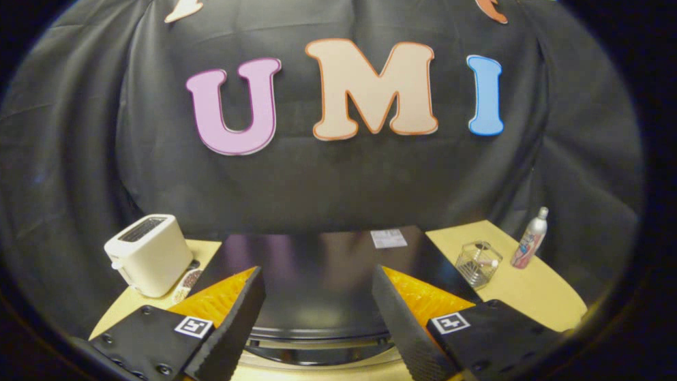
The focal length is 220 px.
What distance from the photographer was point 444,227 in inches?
27.65

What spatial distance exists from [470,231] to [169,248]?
85.8cm

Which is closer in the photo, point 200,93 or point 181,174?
point 200,93

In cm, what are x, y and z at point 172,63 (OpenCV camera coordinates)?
(-50.6, -45.1, 42.8)

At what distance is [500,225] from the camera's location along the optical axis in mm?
740

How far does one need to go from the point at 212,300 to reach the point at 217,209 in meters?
0.61

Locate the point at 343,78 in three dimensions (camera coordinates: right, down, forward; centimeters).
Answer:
(1.7, -31.8, 49.2)

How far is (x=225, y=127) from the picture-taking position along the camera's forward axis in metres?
0.53

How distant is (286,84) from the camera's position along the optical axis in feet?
1.62

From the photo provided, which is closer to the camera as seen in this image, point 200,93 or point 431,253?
point 431,253

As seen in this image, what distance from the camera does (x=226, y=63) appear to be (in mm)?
455

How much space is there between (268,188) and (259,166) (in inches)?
2.96

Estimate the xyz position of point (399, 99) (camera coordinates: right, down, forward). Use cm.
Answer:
(16.2, -27.0, 52.3)

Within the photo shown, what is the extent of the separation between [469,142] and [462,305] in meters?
0.65

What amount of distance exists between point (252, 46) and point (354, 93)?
317 mm

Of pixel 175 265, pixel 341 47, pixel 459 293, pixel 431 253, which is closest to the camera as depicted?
pixel 459 293

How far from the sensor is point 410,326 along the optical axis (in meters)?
0.07

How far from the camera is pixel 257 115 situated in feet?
1.70

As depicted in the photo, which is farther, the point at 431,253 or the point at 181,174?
the point at 181,174

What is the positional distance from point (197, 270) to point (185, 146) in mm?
402

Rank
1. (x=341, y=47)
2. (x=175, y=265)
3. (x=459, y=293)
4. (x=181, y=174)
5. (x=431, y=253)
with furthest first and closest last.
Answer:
1. (x=181, y=174)
2. (x=341, y=47)
3. (x=175, y=265)
4. (x=431, y=253)
5. (x=459, y=293)

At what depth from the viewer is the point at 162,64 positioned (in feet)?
1.39

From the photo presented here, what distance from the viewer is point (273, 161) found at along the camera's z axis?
1.877 ft
